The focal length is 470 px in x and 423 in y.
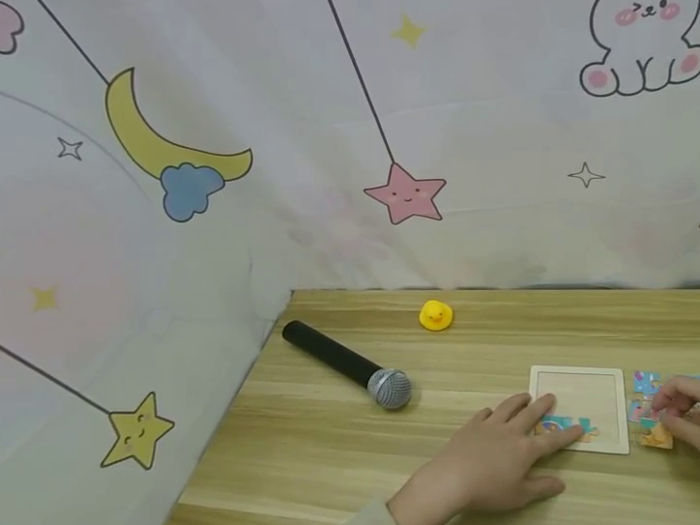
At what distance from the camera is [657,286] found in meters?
0.581

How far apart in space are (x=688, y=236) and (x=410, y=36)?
1.376ft

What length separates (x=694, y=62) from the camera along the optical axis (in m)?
0.371

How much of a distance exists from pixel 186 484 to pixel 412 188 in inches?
18.59

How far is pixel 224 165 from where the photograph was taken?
0.665 metres

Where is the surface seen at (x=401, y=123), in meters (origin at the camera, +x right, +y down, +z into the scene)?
(0.056, -0.169, 0.513)

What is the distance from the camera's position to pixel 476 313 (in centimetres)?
65.0

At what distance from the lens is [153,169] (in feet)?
2.036

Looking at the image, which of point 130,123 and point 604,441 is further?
point 130,123

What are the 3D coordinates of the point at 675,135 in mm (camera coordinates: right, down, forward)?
(332, -147, 428)

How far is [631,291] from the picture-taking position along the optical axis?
1.955ft

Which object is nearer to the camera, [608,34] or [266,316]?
[608,34]

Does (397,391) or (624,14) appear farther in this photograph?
(397,391)

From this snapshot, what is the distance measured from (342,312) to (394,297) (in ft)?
0.269

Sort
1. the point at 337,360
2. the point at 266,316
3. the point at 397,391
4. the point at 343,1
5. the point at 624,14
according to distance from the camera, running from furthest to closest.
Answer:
the point at 266,316, the point at 337,360, the point at 397,391, the point at 343,1, the point at 624,14

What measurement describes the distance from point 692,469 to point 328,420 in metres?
0.413

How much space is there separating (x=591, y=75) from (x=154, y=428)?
2.037 ft

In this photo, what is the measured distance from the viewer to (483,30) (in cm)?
41.3

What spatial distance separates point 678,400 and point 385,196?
0.411 m

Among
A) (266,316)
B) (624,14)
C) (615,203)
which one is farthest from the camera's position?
(266,316)

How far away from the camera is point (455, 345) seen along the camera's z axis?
62.8 cm

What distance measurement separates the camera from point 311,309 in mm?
765

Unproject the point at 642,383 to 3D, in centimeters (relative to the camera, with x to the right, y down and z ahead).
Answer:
(33.4, 15.8, 49.5)
